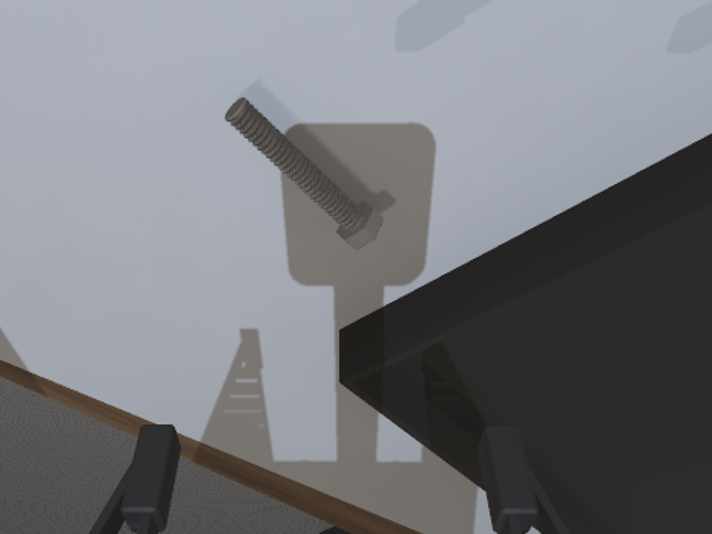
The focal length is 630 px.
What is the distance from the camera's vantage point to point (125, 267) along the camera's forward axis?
0.209 meters

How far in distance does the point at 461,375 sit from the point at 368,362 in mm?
52

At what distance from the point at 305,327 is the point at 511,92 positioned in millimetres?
110

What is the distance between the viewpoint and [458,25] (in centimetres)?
15.6

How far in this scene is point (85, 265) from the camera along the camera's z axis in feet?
0.681

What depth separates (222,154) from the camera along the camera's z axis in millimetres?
179

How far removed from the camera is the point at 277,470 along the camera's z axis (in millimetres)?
303

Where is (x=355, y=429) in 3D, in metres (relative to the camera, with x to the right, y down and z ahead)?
(-0.001, 0.072, 0.279)

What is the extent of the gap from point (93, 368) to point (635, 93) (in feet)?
0.693

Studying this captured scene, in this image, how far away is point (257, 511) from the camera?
2.063m

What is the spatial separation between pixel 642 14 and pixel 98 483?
82.51 inches

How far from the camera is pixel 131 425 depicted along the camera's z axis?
0.275 metres

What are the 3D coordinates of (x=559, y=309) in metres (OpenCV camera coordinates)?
(0.070, 0.015, 0.223)

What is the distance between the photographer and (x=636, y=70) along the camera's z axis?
16.5 cm

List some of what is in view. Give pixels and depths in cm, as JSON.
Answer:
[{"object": "bolt", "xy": [306, 175], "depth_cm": 17.3}, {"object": "tray", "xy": [638, 367], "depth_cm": 24.6}]
